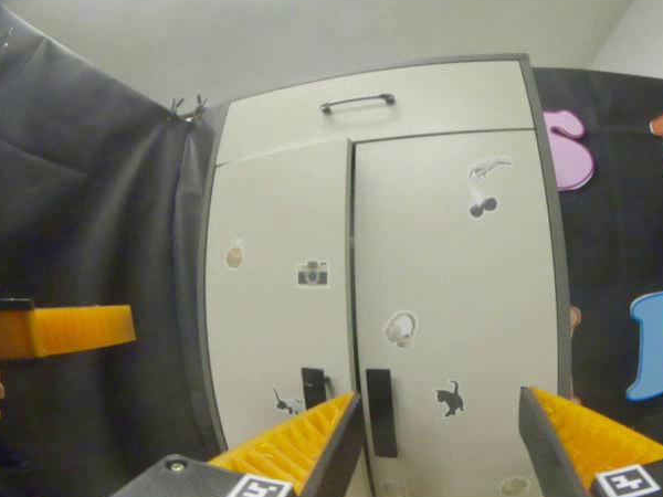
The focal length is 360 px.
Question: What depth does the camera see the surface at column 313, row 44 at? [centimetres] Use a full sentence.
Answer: The distance between the lens and the surface at column 313, row 44 is 173.2 cm.

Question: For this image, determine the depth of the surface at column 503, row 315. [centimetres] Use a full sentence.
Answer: The image puts the surface at column 503, row 315 at a depth of 36.0 cm.

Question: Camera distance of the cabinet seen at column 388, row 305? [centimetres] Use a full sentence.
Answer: From where the picture was taken, the cabinet seen at column 388, row 305 is about 41.4 cm away.

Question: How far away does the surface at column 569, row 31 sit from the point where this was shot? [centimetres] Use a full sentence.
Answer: The z-distance from the camera to the surface at column 569, row 31 is 140.1 cm.

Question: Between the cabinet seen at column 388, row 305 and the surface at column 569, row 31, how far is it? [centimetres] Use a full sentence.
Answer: The distance of the surface at column 569, row 31 from the cabinet seen at column 388, row 305 is about 225.4 cm.

